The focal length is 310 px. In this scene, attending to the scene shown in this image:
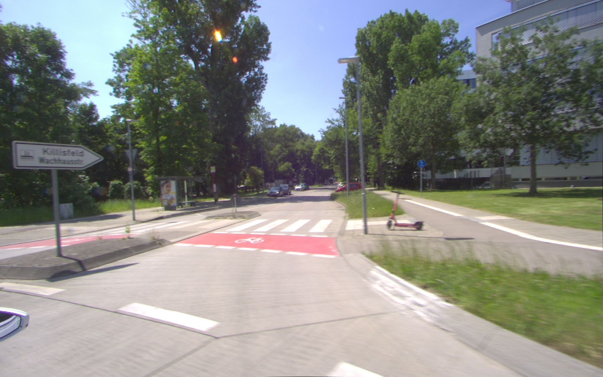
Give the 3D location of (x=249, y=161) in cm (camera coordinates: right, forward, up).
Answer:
(-1245, 7388, 748)

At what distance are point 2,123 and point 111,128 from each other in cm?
2435

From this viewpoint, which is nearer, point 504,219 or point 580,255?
point 580,255

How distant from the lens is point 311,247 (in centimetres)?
783

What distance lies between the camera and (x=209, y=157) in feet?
110

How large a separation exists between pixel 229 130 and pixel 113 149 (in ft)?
51.3

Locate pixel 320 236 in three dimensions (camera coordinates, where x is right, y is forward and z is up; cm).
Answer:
(59, 973, -126)

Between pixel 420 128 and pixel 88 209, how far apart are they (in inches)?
1278

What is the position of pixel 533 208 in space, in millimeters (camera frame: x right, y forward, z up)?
(9939, 13209, -584)

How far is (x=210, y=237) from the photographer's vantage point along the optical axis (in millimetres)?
9638

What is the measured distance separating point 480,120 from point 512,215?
1229 cm

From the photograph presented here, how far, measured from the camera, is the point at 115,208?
22694 mm

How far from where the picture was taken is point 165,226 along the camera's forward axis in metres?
13.3

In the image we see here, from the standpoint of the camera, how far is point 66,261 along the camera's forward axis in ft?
19.7

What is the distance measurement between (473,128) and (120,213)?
26409 mm

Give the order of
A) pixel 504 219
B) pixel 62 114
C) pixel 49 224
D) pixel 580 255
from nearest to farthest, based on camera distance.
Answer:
pixel 580 255 < pixel 504 219 < pixel 49 224 < pixel 62 114

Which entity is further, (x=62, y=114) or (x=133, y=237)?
(x=62, y=114)

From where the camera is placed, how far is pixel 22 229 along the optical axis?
553 inches

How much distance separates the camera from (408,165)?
45309 mm

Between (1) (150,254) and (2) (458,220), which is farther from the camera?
(2) (458,220)

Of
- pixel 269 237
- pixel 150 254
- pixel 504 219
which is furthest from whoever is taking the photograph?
pixel 504 219

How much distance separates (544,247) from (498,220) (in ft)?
14.0

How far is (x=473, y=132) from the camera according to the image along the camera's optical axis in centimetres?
2140
